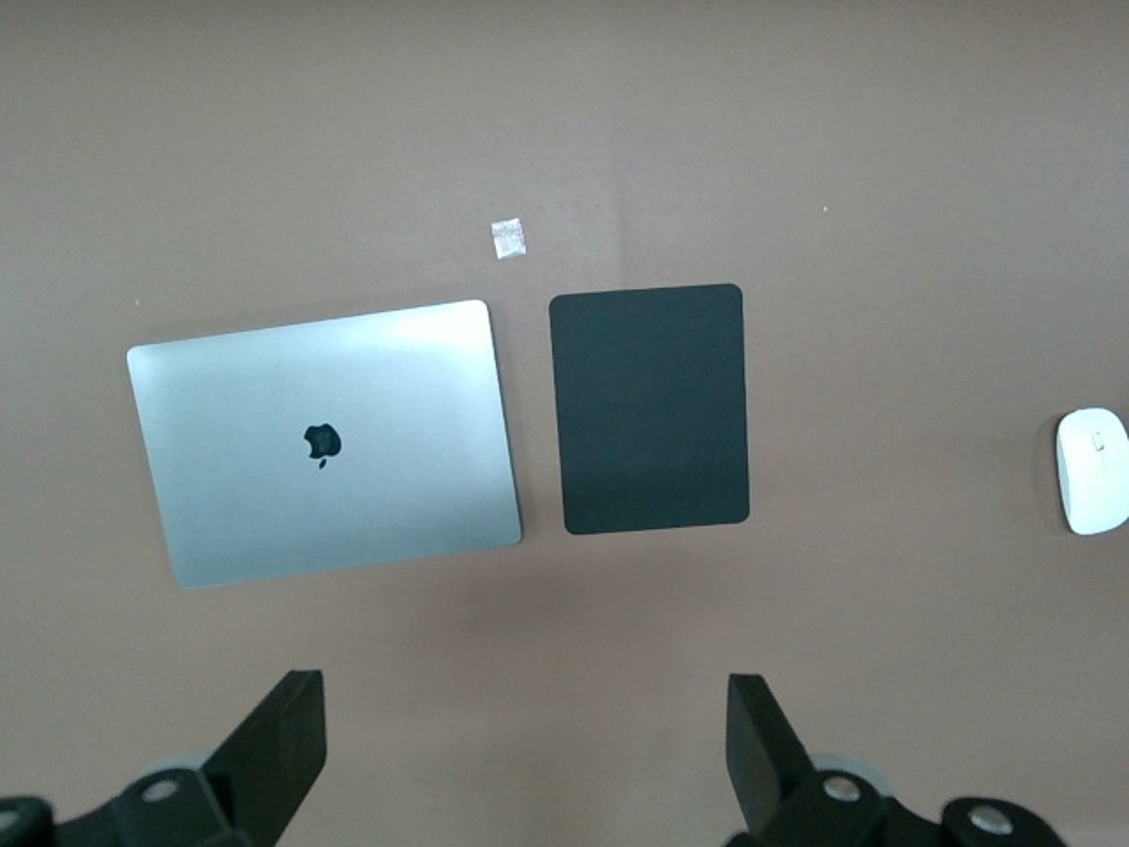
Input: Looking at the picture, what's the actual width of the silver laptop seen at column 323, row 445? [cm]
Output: 21.0 centimetres
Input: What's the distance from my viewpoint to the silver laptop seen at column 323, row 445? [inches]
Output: 22.5 inches
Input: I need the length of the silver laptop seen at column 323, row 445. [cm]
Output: 30.2 centimetres
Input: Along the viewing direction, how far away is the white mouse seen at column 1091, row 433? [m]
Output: 0.587 metres
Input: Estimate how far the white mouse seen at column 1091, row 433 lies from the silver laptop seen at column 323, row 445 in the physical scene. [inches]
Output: 25.9 inches
